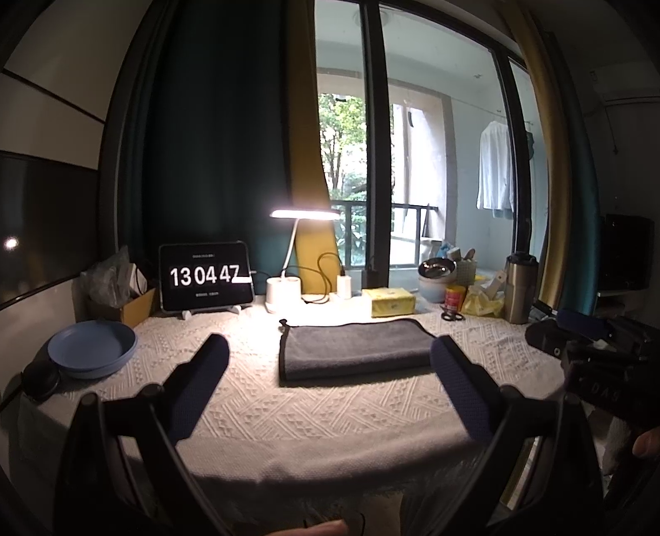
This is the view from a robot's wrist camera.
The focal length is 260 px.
Prompt: What is the true 3D distance from pixel column 142, row 278 to pixel column 464, row 145? [feet] Leave out the unit.
Response: 9.5

Prompt: Distance of pixel column 476, row 107 from the lens? [feet] Leave out the unit.
Response: 7.0

Prompt: What is the distance between the camera and pixel column 536, row 250? [feet] Leave out the unit.
Response: 5.9

Prompt: What's the distance between the counter at column 330, row 414 and pixel column 536, row 250? [feet] Leave out the unit.
Response: 8.1

Prompt: I want the one farther from the camera, pixel column 142, row 278 or the counter at column 330, row 414.
Response: pixel column 142, row 278

Prompt: Tell me how far into the scene pixel column 464, row 145 sits, measured from the camera. [feet] Leave out the unit.
Response: 7.3

Prompt: Estimate how far from the lens pixel column 425, row 228 is. [feet] Leave out the unit.
Response: 8.8

Prompt: Compute the depth of pixel column 399, row 360 in camera coordinates. [feet] Leave out the unit.
Response: 1.3

